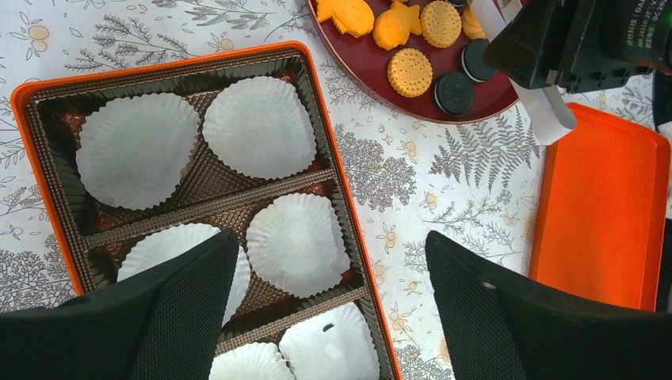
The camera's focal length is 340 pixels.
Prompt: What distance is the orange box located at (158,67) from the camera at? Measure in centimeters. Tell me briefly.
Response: I'd say 23.3 centimeters.

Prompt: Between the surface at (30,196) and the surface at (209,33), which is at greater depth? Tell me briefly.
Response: The more distant is the surface at (209,33).

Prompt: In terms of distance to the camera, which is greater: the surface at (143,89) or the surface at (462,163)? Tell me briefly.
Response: Looks like the surface at (462,163).

